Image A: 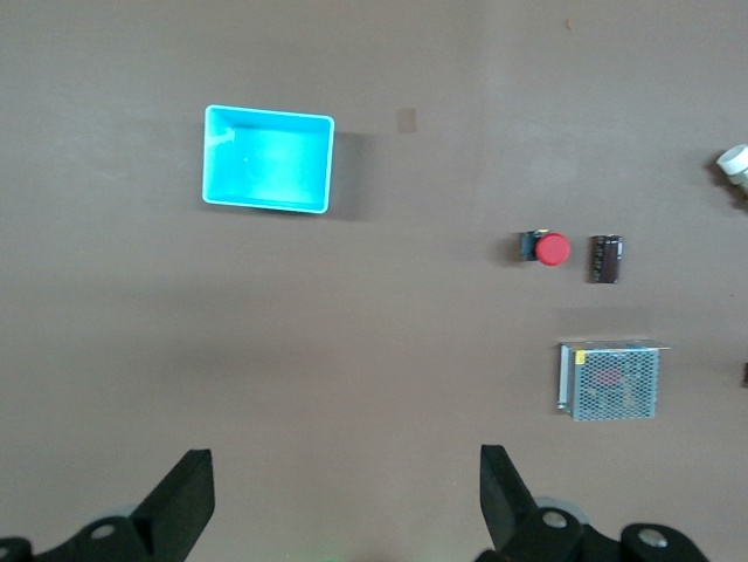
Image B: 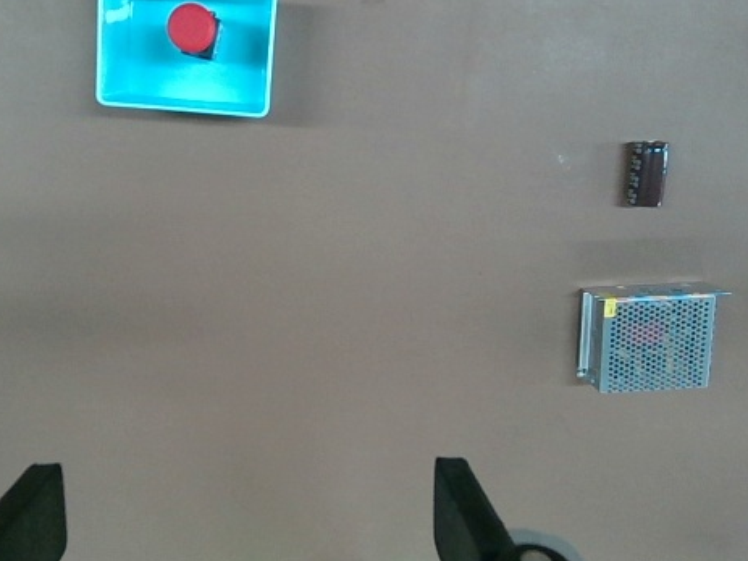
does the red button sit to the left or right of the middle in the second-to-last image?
right
